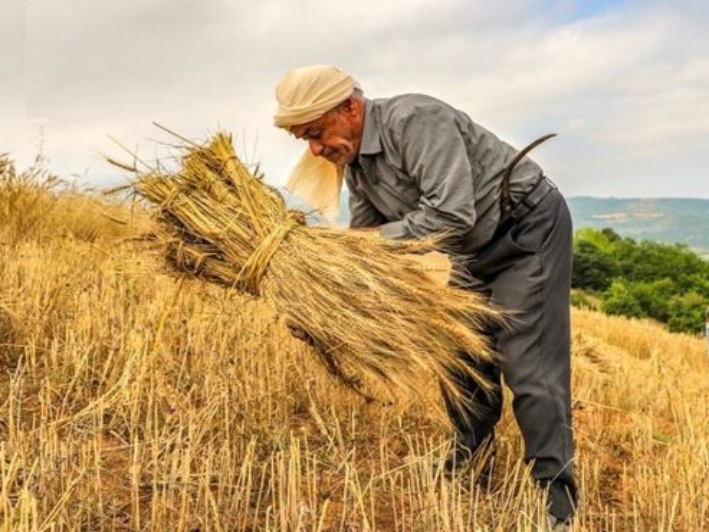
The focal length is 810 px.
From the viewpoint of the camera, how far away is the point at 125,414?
3085mm

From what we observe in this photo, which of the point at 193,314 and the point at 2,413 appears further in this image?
the point at 193,314

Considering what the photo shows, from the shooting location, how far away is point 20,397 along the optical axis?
2.79 meters

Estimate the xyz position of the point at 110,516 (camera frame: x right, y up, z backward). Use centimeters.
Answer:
(-69, -71, -233)

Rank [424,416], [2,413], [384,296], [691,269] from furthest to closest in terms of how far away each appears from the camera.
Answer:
1. [691,269]
2. [424,416]
3. [2,413]
4. [384,296]

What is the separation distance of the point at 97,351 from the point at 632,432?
271 cm

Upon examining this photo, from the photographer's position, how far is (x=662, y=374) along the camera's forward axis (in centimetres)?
666

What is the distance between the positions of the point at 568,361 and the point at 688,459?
36.4 inches

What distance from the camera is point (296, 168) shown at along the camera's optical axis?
10.3ft

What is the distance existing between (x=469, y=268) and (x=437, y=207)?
45cm

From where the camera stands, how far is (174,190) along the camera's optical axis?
2.91 m

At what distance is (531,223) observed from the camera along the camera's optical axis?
2849 mm

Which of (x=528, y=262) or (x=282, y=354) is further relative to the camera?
(x=282, y=354)

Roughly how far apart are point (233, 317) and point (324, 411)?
36.5 inches

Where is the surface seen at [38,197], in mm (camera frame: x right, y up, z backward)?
(-2678, 579, -7025)

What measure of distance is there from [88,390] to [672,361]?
8.66m

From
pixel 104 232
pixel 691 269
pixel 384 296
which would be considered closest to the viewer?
pixel 384 296

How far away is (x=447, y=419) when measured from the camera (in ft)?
10.1

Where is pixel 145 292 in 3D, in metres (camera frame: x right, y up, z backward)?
(-1.25, -0.16, -4.94)

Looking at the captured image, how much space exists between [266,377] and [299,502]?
4.69 ft

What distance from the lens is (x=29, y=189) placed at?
6.95 metres

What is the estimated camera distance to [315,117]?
269 centimetres

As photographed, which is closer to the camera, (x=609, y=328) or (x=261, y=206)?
(x=261, y=206)
